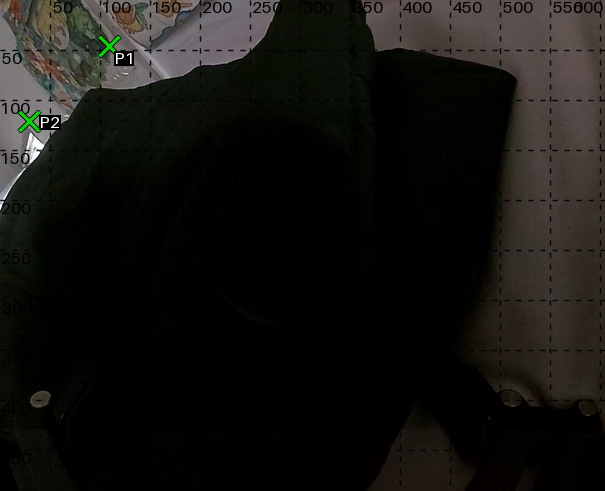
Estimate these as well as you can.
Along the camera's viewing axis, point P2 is 88.6 cm out.
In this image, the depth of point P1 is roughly 47.6 cm.
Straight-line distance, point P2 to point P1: 84.4 cm.
